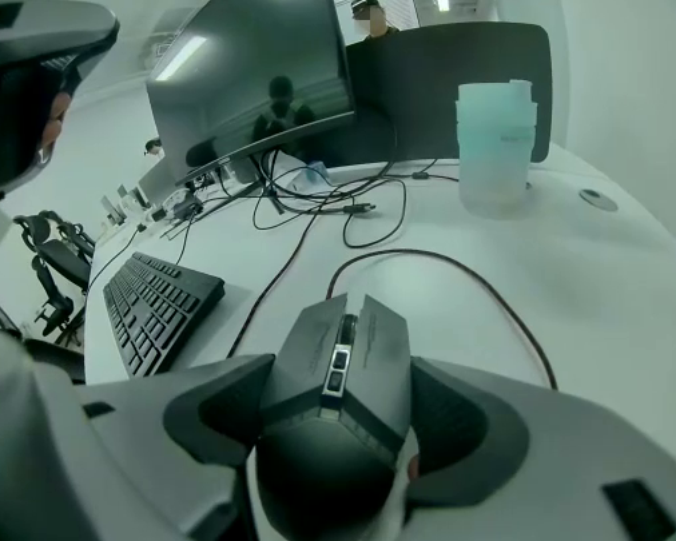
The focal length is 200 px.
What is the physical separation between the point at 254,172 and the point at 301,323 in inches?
22.40

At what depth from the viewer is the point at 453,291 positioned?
5.36 inches

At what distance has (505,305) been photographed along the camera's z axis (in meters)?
0.112

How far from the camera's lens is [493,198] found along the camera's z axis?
16.7 centimetres

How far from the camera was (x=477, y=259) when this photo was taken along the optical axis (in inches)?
5.94

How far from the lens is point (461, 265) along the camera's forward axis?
149 millimetres

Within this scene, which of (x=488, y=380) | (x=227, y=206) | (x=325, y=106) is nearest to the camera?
(x=488, y=380)

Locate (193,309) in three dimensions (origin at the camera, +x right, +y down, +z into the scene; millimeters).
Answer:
(-132, 36, 161)

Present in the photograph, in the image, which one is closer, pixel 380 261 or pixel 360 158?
pixel 380 261

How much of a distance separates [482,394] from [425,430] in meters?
0.043

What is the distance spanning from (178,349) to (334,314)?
0.148 m

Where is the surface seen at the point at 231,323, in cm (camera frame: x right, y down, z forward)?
(-9.6, 4.9, 16.9)

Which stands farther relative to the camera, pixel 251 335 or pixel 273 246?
pixel 273 246

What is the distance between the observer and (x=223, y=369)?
0.076 m

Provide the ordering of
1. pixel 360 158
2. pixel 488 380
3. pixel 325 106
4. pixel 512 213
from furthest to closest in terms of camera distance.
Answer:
1. pixel 360 158
2. pixel 325 106
3. pixel 512 213
4. pixel 488 380

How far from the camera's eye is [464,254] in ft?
0.522

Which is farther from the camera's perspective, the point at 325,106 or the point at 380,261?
the point at 325,106

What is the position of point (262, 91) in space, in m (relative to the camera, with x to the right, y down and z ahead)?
(-0.129, -0.295, 0.255)

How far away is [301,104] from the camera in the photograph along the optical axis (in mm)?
251

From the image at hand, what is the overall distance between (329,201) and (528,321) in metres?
0.293

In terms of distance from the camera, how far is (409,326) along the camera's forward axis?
127 mm

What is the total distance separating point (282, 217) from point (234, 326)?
204 mm

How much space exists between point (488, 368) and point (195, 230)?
0.556 metres
